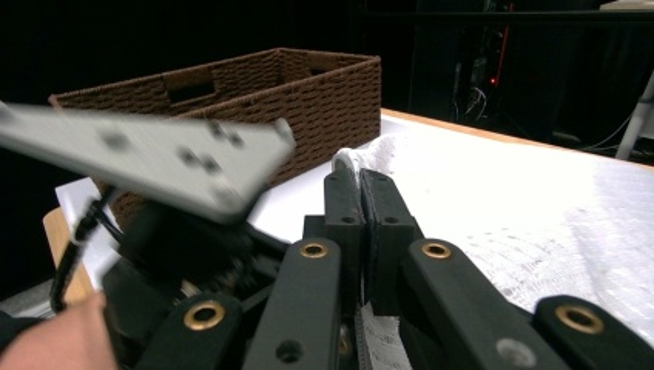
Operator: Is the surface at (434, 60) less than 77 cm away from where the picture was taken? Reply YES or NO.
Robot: NO
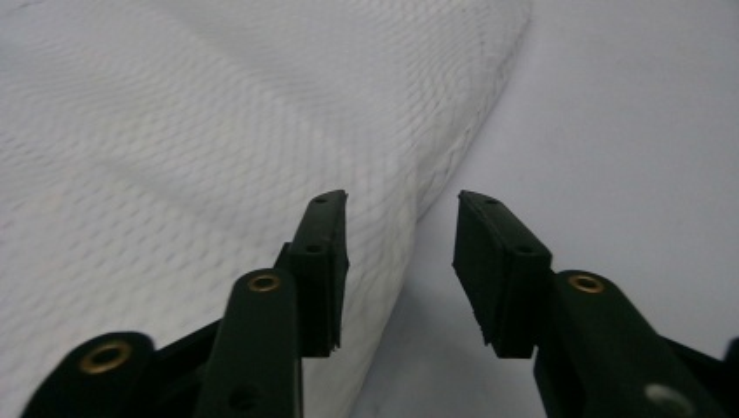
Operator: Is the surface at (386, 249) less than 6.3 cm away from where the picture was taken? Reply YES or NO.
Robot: NO
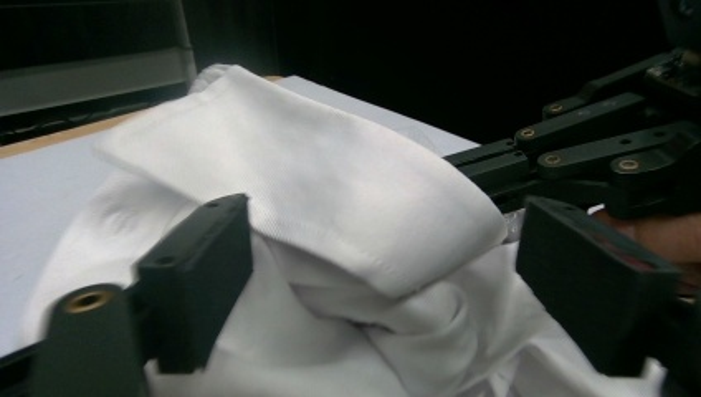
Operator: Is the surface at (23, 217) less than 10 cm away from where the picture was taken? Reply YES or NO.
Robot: NO
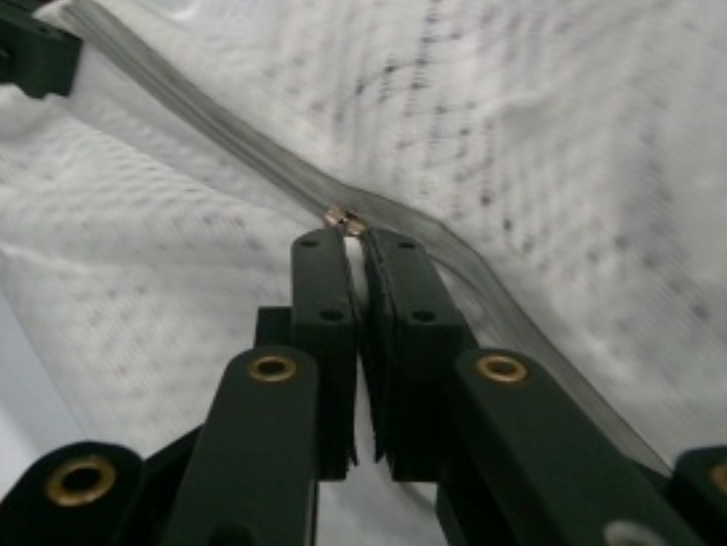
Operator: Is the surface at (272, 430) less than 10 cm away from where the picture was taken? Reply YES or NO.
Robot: YES
